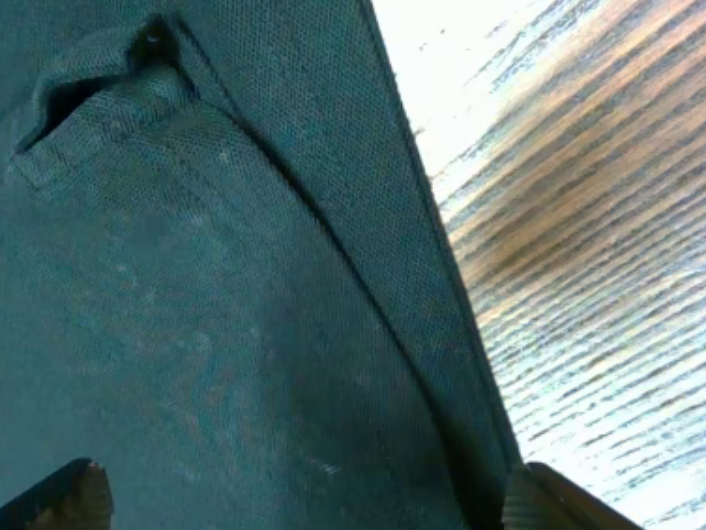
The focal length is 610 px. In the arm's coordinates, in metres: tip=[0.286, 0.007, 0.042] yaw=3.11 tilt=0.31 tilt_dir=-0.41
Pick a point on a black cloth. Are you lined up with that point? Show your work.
Black cloth: at (117, 272)
Spot straight below the gripper: (369, 354)
Gap right in the picture ≈ -0.067 m
Gap up in the picture ≈ 0.014 m
Picture right, in the arm's axes = (cos(yaw), sin(yaw)) = (cos(3.11), sin(3.11)) = (-1.000, 0.032)
Picture up, in the arm's axes = (-sin(yaw), cos(yaw)) = (-0.032, -1.000)
Move = gap right × picture right + gap up × picture up = -0.067 × (-1.000, 0.032) + 0.014 × (-0.032, -1.000) = (0.067, -0.016) m
Goal = tip + move = (0.286, 0.007) + (0.067, -0.016) = (0.353, -0.009) m
Length of the move = √(0.067² + (-0.016)²) = 0.069 m
Lined up (within 0.02 m)? 0.069 ≥ 0.02, so no
